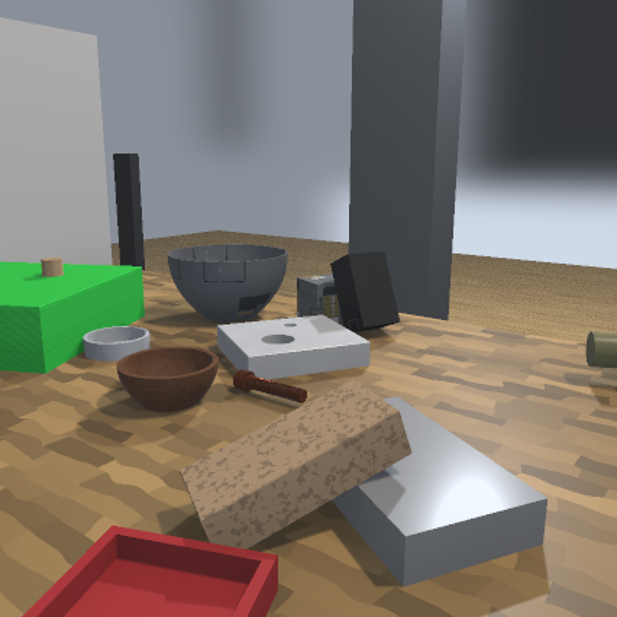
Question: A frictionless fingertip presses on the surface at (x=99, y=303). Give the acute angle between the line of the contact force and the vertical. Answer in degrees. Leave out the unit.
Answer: 90

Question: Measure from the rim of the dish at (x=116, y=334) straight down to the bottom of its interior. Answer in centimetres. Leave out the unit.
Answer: 1.3

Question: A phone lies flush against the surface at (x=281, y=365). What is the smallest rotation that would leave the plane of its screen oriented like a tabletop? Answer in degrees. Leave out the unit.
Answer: 90

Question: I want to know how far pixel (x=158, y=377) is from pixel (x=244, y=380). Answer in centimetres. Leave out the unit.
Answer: 7.0

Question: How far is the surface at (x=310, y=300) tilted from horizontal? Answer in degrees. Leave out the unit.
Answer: 90

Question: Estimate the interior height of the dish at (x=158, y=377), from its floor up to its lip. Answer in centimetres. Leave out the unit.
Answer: 2.2

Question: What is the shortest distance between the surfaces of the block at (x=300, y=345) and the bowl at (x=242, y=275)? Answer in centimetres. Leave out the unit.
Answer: 5.3

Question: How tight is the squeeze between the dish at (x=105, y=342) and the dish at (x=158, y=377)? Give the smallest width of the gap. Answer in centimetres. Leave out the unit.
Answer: 7.1

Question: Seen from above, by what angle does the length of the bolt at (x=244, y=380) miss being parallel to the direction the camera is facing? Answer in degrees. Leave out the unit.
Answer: 55

